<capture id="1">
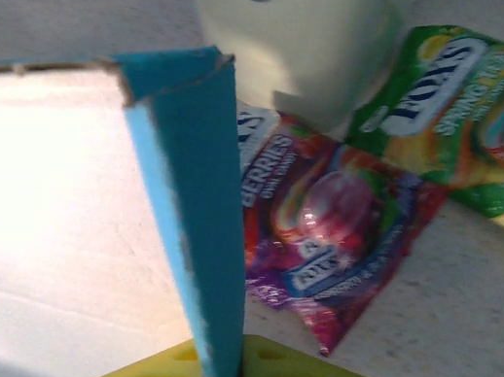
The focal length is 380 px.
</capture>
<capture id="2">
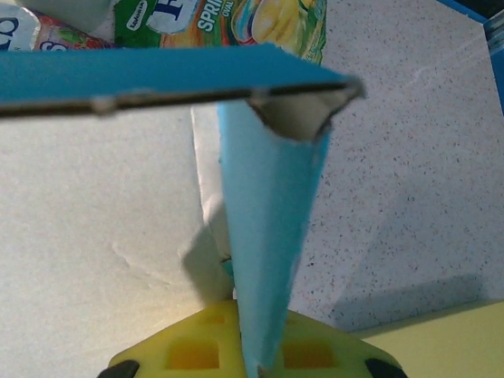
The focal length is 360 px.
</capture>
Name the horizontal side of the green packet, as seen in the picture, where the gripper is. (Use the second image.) right
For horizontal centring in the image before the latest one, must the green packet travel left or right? left
